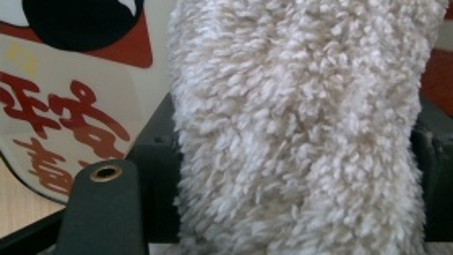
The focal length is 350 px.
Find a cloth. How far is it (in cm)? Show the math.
Pixel: (299, 98)
Endpoints: (171, 90), (418, 90)
Size in pixels = 418 - 171 = 247 px
Real size ~ 5.3 cm
Depth = focal length * real size / size in pixels = 350 * 5.3 / 247 = 7.5 cm
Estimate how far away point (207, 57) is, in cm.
7.4
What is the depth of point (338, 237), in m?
0.064
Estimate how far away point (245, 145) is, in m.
0.069
